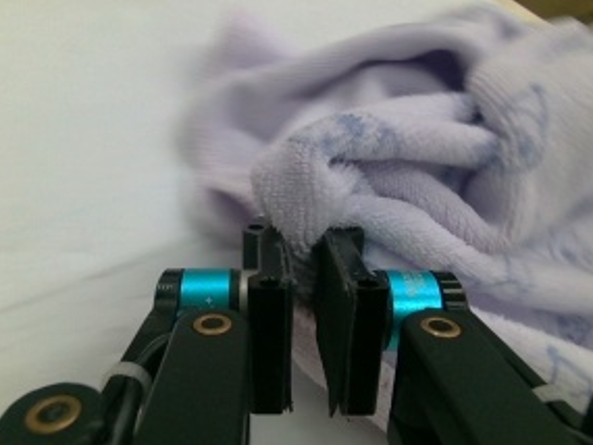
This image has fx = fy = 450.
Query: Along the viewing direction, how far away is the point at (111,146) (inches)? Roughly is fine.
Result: roughly 7 in
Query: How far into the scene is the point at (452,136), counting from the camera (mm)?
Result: roughly 122 mm
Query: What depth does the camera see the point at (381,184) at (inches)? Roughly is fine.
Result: roughly 5 in
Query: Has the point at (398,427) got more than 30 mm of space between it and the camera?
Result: yes
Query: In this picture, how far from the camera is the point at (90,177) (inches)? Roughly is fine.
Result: roughly 6 in
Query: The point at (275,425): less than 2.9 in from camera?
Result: no
